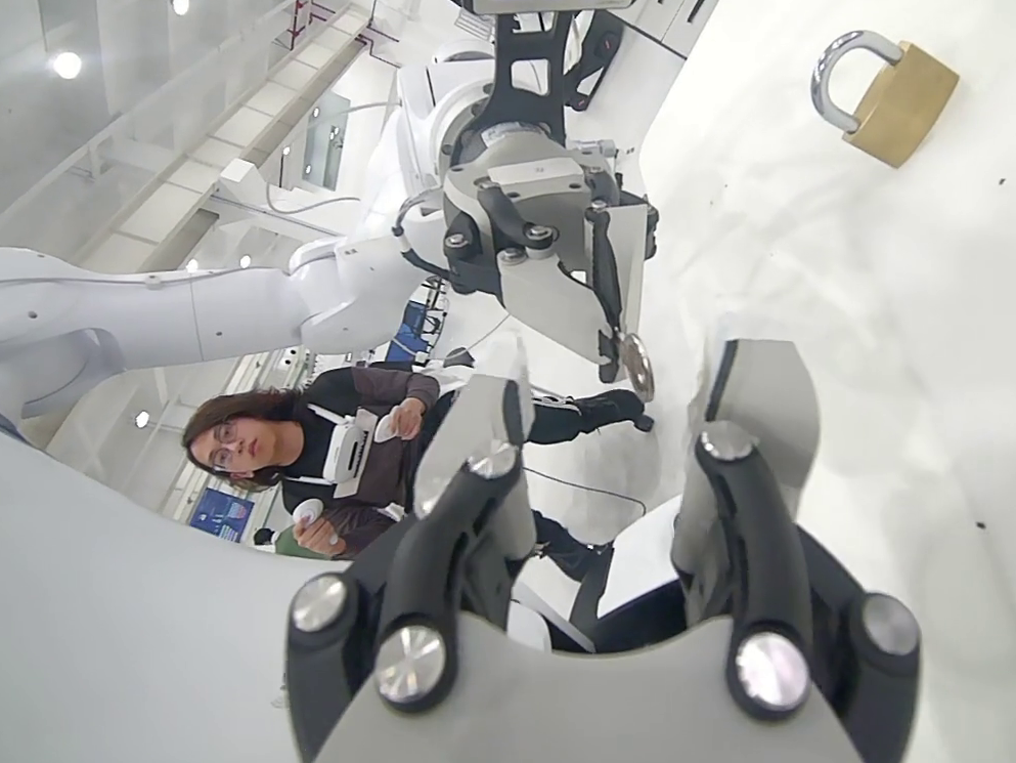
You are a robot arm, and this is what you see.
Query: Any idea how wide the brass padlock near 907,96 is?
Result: About 5.7 centimeters
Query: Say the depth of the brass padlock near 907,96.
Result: About 20.4 centimeters
